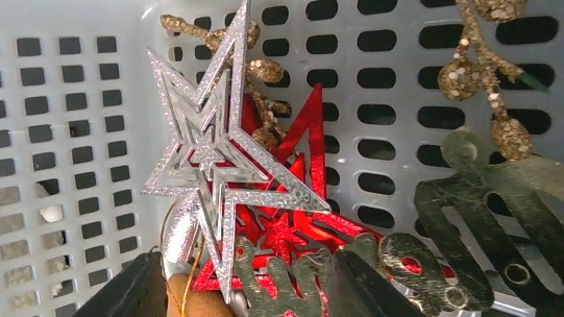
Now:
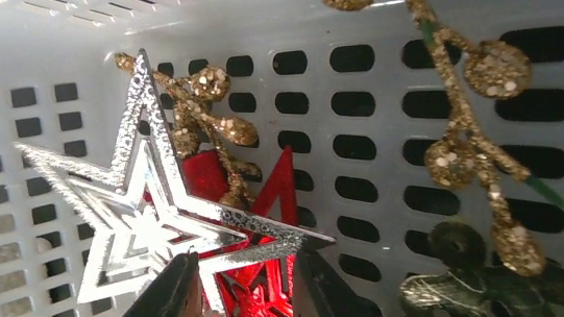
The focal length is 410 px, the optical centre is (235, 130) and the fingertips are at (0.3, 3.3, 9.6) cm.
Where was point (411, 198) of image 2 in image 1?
[424, 117]
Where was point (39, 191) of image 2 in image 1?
[78, 133]
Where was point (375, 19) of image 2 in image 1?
out of view
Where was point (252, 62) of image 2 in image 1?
[287, 10]
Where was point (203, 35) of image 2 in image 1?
out of view
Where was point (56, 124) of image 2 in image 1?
[97, 73]
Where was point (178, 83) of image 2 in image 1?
[215, 35]
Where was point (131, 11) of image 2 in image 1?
out of view
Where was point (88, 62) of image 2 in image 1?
[128, 17]
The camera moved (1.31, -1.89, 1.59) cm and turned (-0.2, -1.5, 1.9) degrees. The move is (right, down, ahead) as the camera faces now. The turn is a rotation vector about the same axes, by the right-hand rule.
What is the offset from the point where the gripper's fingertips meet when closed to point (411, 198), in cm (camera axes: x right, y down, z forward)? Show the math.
In image 1: (424, 117)
Lens distortion: small
Without the rotation = (424, 117) rotated by (0.2, 1.5, -1.9) degrees = (437, 109)
Disparity in y = 109 − 198 = -89 px
Pixels from centre = 109 − 130 = -21 px
Depth = (focal length × move down − pixels from centre × move ahead) / disparity = (410 × (-1.89) − (-21) × 1.59) / (-89) = (-774.9 − (-33.39)) / (-89) = -741.51 / (-89) = 8.3 cm
Right of the camera = (x − centre x) × depth / focal length = (411 − 235) × 8.3 / 410 = 3.6 cm
Down from the camera = (y − centre y) × depth / focal length = (198 − 130) × 8.3 / 410 = 1.4 cm
From the fingertips = (right, down, depth) − fingertips = (3.6, 1.4, 8.3) − (0.3, 3.3, 9.6) = (3.3, -1.9, -1.3) cm
Between the fingers? no
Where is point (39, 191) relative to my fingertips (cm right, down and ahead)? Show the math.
In image 1: (78, 133)
Lens distortion: small
Without the rotation = (78, 133) rotated by (0.2, 1.5, -1.9) degrees = (90, 137)
Disparity in y = 137 − 191 = -54 px
Pixels from centre = 137 − 130 = 7 px
Depth = (focal length × move down − pixels from centre × move ahead) / disparity = (410 × (-1.89) − 7 × 1.59) / (-54) = (-774.9 − 11.13) / (-54) = -786.03 / (-54) = 14.6 cm
Right of the camera = (x − centre x) × depth / focal length = (39 − 235) × 14.6 / 410 = -7.0 cm
Down from the camera = (y − centre y) × depth / focal length = (191 − 130) × 14.6 / 410 = 2.2 cm
From the fingertips = (right, down, depth) − fingertips = (-7.0, 2.2, 14.6) − (0.3, 3.3, 9.6) = (-7.3, -1.1, 5.0) cm
Between the fingers? no
